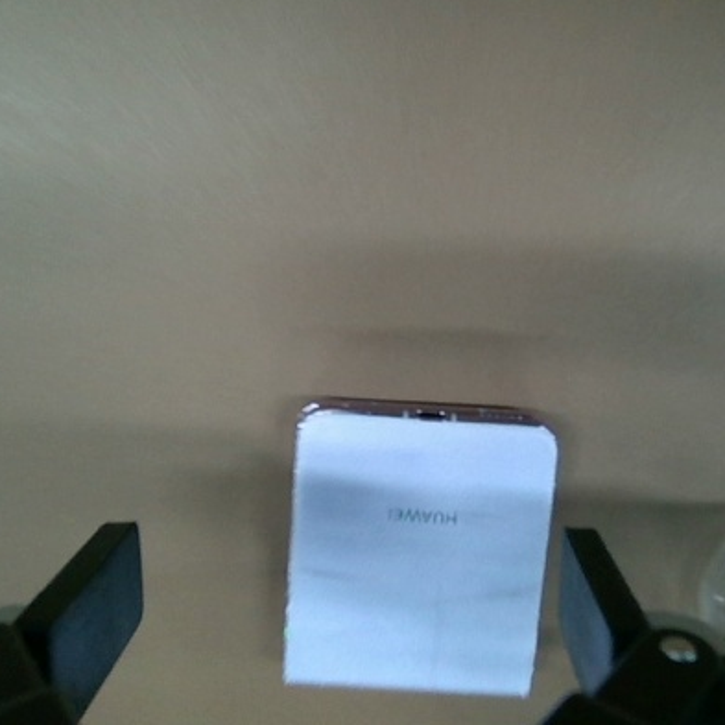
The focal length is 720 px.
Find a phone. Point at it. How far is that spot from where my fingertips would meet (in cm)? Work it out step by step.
Where the fingertips would meet: pixel (357, 545), depth ≈ 16.4 cm
Phone: pixel (423, 499), depth ≈ 20.3 cm
Forward = object depth - fingertip depth = 20.3 - 16.4 = 3.9 cm
Right of the fingertips ≈ 1.6 cm
Down from the fingertips ≈ 0.1 cm
Straight-line distance = √(forward² + right² + down²) = √(3.9² + 1.6² + 0.1²) = 4.2 cm
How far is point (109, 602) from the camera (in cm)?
13.4
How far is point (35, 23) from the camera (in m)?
0.197
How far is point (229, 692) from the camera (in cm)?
22.5
